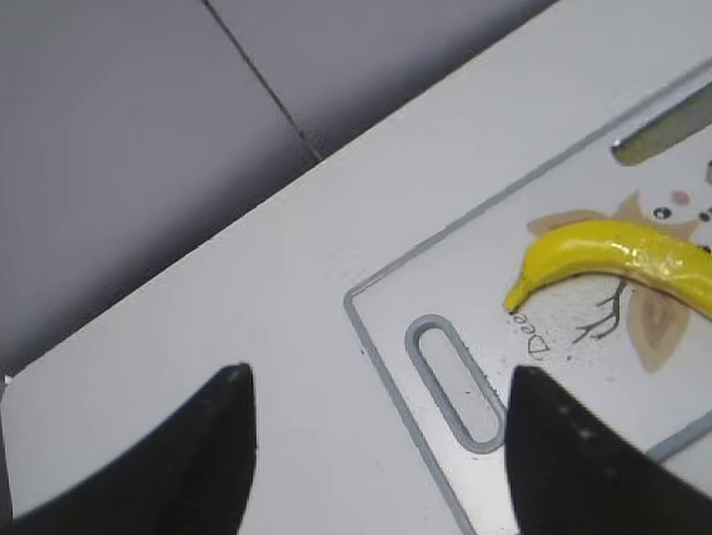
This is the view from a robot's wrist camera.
The real-world distance between the spot at x=199, y=437 and the spot at x=389, y=189 is approximately 47.2 cm.
The picture puts the spot at x=456, y=122 at a depth of 56.4 cm.
The spot at x=389, y=189 is at a depth of 55.7 cm.
Between the spot at x=63, y=252 and the spot at x=633, y=320, the one closer to the camera is the spot at x=633, y=320.
The camera's distance to the spot at x=199, y=437 comes out to 9.9 cm.
The distance between the lens and the spot at x=324, y=243 is 55.6 cm.
Between the spot at x=456, y=122 and the spot at x=633, y=320, the distance is 24.0 cm.
